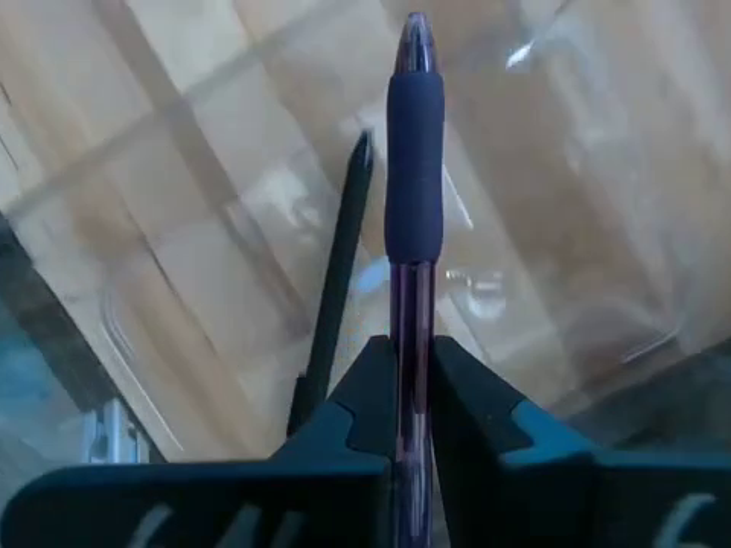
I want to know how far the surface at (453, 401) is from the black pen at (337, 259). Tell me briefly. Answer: 131 mm
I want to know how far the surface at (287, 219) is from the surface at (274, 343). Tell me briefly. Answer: 54 mm
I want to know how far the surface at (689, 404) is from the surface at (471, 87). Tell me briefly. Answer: 165 mm
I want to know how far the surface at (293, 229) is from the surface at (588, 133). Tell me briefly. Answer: 127 mm
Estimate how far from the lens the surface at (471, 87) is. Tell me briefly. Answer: Depth: 198 mm.
